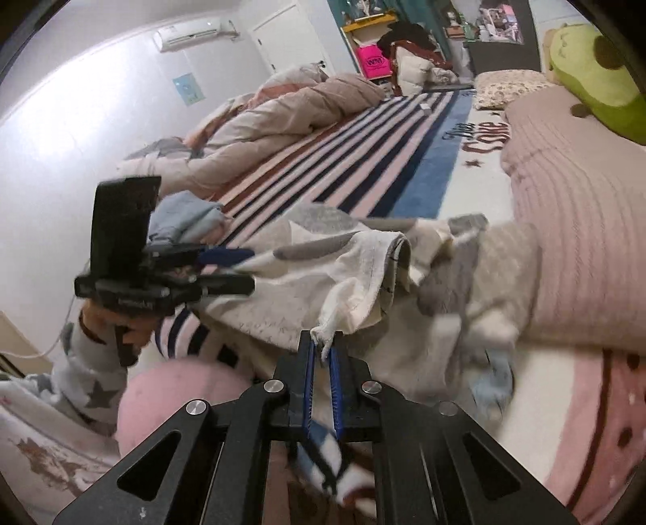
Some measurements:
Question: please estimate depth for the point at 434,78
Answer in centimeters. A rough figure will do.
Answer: The z-distance from the camera to the point at 434,78 is 123 centimeters.

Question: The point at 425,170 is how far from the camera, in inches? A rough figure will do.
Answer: The camera sees the point at 425,170 at a depth of 15 inches.

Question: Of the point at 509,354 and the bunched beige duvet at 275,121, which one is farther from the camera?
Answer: Out of the bunched beige duvet at 275,121 and the point at 509,354, the one further from the camera is the bunched beige duvet at 275,121.

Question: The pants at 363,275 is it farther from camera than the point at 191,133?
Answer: No

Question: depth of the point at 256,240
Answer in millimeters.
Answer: Measured from the camera, the point at 256,240 is 265 millimeters away.

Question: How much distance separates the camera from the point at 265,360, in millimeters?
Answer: In this image, the depth of the point at 265,360 is roughly 216 millimeters.

